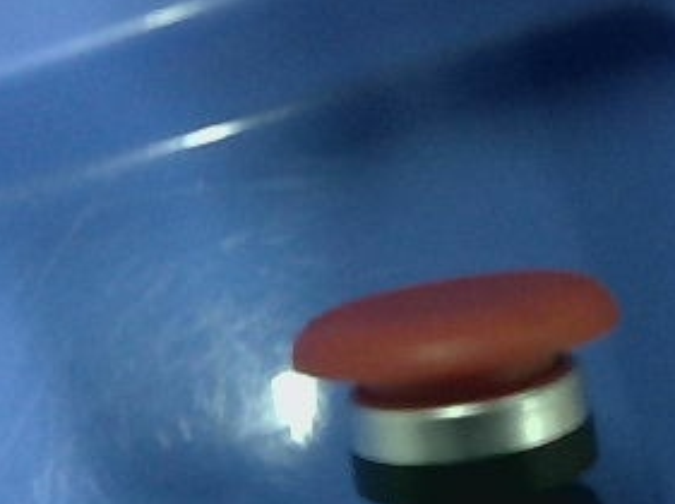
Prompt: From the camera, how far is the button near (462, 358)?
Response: roughly 12.2 cm

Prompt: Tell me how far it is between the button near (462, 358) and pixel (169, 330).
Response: roughly 9.1 cm

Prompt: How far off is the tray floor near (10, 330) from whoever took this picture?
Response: roughly 20.3 cm

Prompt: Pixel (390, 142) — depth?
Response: roughly 19.7 cm

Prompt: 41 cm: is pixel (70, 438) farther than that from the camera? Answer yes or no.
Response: no

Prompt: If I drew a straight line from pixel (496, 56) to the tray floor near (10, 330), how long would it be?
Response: roughly 9.9 cm

